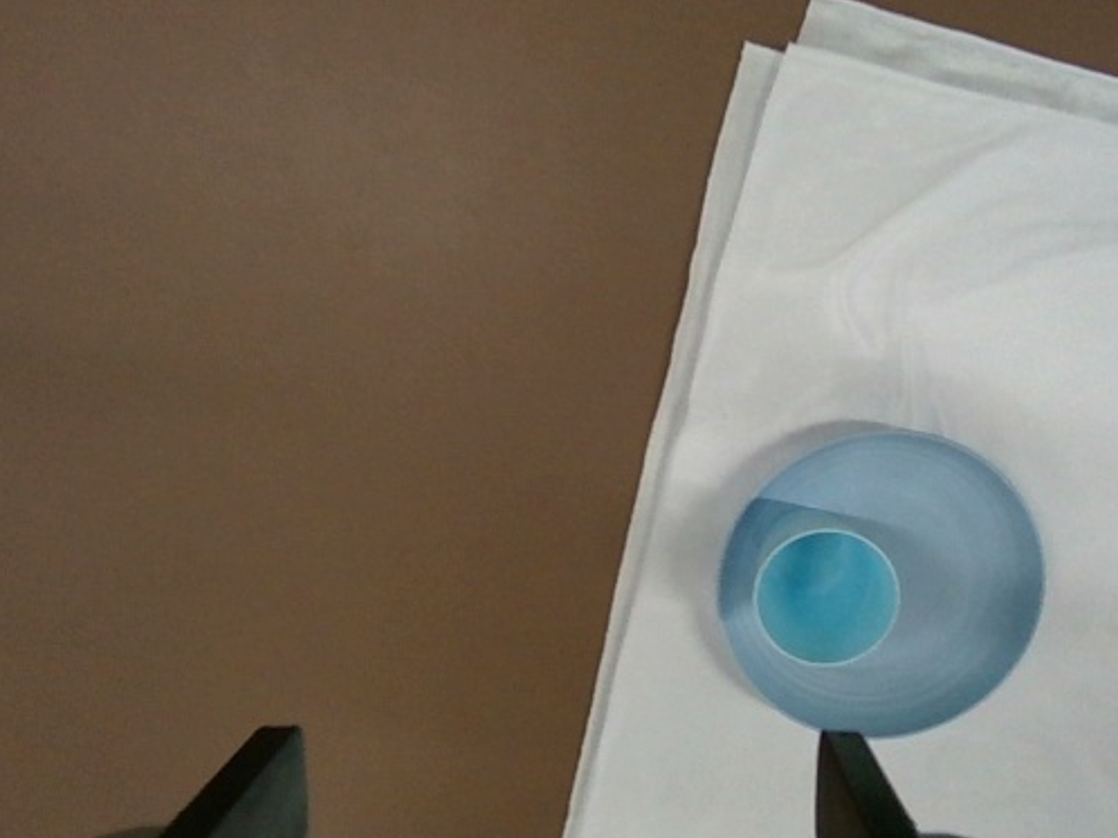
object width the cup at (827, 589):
9.1 cm
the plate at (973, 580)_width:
20.1 cm
